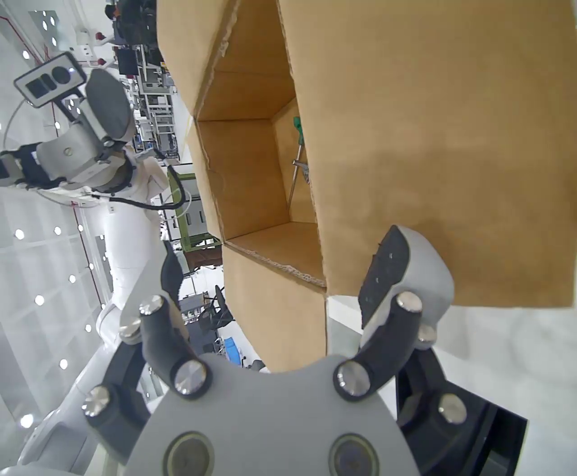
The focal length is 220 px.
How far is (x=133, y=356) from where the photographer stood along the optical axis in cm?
7.2

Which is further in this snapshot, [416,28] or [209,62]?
[209,62]

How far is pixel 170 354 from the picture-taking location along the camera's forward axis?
6.3cm

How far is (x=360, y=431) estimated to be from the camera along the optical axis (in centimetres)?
4.8

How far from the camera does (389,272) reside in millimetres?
84

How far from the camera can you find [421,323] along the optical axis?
76 mm

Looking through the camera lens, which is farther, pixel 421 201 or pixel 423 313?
pixel 421 201

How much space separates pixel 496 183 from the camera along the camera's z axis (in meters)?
0.083

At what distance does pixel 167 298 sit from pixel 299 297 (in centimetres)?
13.0

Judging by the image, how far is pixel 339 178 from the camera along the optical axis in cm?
12.9

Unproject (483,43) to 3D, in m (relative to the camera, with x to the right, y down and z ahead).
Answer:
(0.078, -0.071, 0.071)

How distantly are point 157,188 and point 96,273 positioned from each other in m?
7.409

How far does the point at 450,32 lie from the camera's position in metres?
0.077

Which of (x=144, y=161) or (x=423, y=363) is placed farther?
(x=144, y=161)

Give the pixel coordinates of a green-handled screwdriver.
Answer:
(301, 139)

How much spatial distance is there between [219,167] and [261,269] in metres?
0.250

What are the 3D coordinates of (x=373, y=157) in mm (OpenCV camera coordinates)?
(49, -37, 113)
